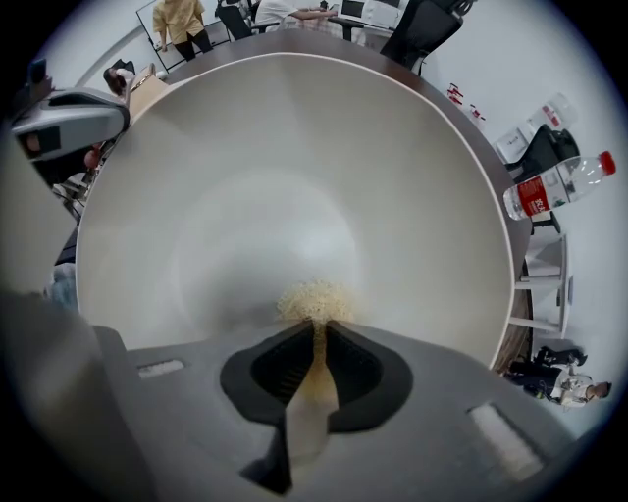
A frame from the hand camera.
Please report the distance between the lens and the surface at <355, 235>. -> about 13.1cm
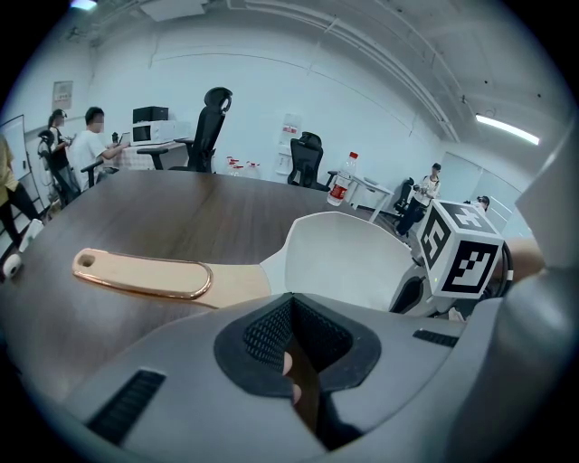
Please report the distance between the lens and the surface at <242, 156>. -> about 198.4cm
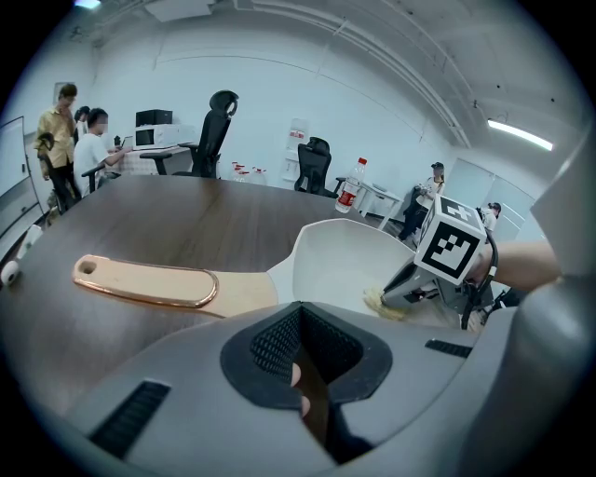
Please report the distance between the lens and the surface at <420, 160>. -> about 253.7cm
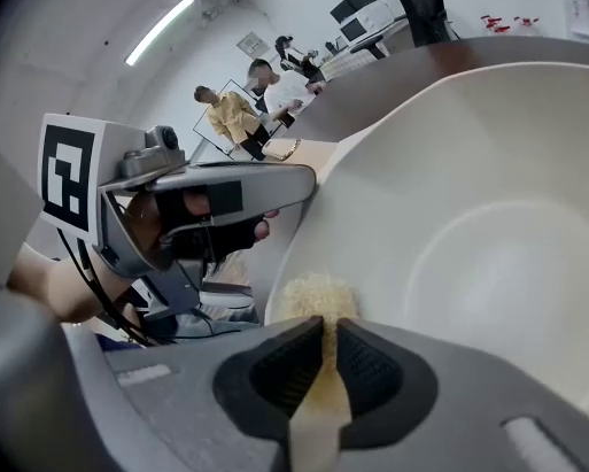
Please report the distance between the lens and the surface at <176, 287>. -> about 12.4cm
